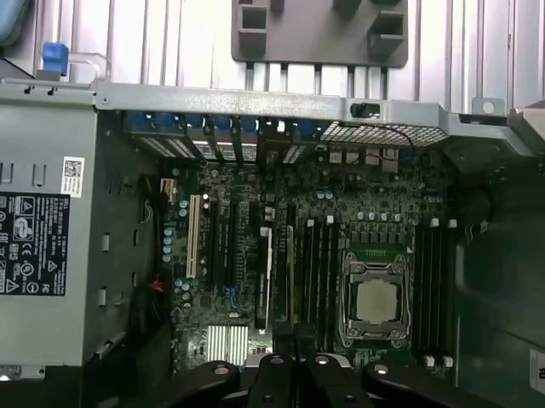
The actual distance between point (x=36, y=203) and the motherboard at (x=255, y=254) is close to 206 mm.
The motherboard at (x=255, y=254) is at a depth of 360 mm.
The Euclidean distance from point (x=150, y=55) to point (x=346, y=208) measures 282 mm.
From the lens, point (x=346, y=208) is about 369 mm away.
